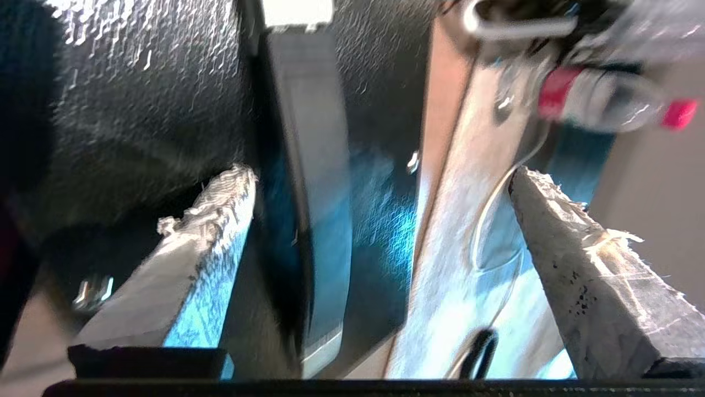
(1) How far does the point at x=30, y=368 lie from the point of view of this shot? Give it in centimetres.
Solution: approximately 23.4cm
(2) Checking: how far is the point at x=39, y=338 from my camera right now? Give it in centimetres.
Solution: approximately 23.0cm
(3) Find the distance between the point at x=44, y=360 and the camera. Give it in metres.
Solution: approximately 0.238m
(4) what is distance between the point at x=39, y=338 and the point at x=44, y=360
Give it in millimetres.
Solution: approximately 19mm
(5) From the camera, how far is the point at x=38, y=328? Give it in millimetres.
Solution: approximately 228mm
